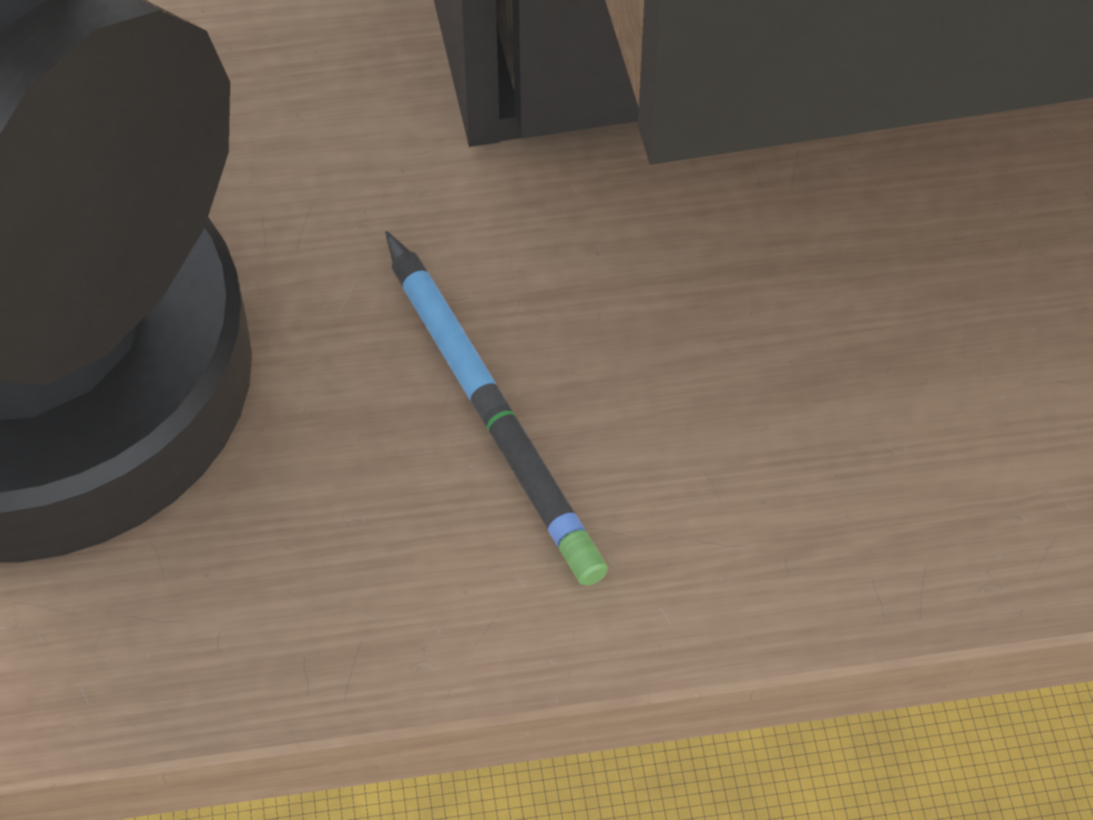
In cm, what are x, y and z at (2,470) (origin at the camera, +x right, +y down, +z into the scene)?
(-15.3, 1.7, 56.2)

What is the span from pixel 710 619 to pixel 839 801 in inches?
32.30

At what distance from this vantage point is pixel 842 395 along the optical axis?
0.62 meters

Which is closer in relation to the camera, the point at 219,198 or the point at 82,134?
the point at 82,134

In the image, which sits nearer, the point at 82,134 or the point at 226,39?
the point at 82,134

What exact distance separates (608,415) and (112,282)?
0.16m

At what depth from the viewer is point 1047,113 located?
689mm

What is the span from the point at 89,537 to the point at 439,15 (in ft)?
0.78

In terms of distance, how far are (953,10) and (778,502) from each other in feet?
0.68

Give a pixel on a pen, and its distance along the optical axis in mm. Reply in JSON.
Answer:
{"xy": [497, 416], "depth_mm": 604}

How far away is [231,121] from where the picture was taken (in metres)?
0.69

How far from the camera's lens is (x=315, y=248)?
65.5 centimetres

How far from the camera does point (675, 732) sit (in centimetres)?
57.9

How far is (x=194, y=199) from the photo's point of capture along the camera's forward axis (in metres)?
0.55

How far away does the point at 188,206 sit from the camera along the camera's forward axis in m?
0.55

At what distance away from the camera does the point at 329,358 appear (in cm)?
62.9

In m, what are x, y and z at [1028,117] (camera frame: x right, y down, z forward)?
(0.166, -0.101, 0.688)

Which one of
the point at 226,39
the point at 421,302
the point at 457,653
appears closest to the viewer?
the point at 457,653
